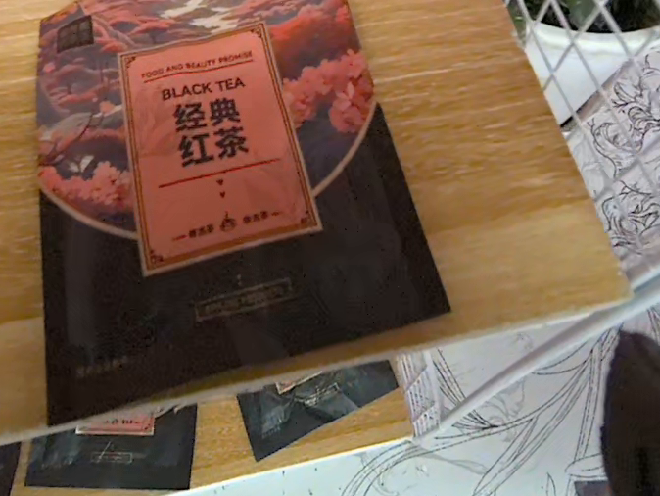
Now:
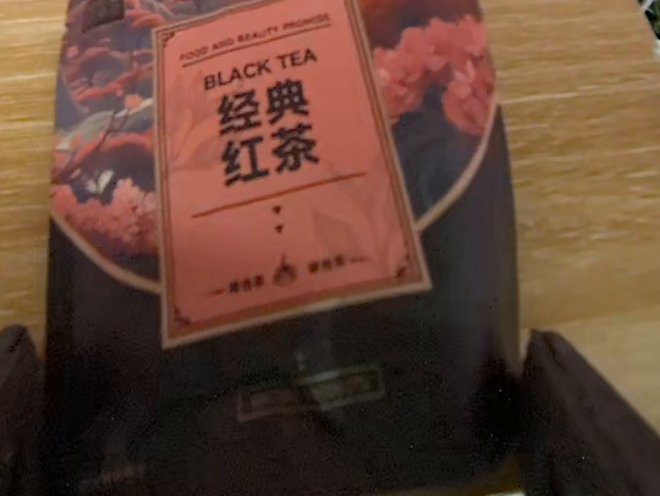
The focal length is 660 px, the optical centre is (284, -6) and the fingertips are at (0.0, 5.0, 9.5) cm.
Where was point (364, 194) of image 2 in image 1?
[278, 172]
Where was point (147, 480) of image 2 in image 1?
[128, 364]
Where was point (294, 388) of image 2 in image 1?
[234, 297]
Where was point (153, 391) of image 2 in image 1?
[134, 305]
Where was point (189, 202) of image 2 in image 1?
[155, 177]
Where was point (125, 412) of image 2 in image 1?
[113, 320]
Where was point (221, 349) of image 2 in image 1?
[185, 275]
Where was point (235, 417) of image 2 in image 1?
[194, 318]
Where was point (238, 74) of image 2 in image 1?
[188, 91]
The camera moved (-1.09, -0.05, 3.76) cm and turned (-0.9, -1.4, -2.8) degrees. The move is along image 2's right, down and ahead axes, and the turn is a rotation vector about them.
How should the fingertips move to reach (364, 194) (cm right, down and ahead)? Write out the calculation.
Same point in image 1: (278, 172)
Lens distortion: small
With the camera's turn undone = (278, 172) rotated by (0.9, 1.4, 2.8) degrees = (286, 161)
Shift in x = 286 - 364 = -78 px
Pixels from centre = 286 - 284 = 2 px
Depth = (focal length * move right - pixels from centre * move ahead) / shift = (660 * (-1.09) - 2 * 3.76) / (-78) = (-719.4 - 7.52) / (-78) = -726.92 / (-78) = 9.3 cm
Right of the camera: about 1.1 cm
Down from the camera: about 2.6 cm
Offset = (right, down, depth) - fingertips = (1.1, 2.6, 9.3) - (0.0, 5.0, 9.5) = (1.1, -2.4, -0.2) cm
Would the fingertips close on that exact spot? no
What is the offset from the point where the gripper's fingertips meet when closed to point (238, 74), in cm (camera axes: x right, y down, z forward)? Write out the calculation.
Same point in image 1: (188, 91)
Lens distortion: small
With the camera's turn undone = (188, 91) rotated by (0.9, 1.4, 2.8) degrees = (200, 76)
Shift in x = 200 - 238 = -38 px
Pixels from centre = 200 - 284 = -84 px
Depth = (focal length * move right - pixels from centre * move ahead) / shift = (660 * (-1.09) - (-84) * 3.76) / (-38) = (-719.4 - (-315.84)) / (-38) = -403.56 / (-38) = 10.6 cm
Right of the camera = (x - centre x) * depth / focal length = (238 - 284) * 10.6 / 660 = -0.7 cm
Down from the camera = (y - centre y) * depth / focal length = (74 - (-6)) * 10.6 / 660 = 1.3 cm
Offset = (right, down, depth) - fingertips = (-0.7, 1.3, 10.6) - (0.0, 5.0, 9.5) = (-0.7, -3.7, 1.1) cm
Would the fingertips close on that exact spot? no
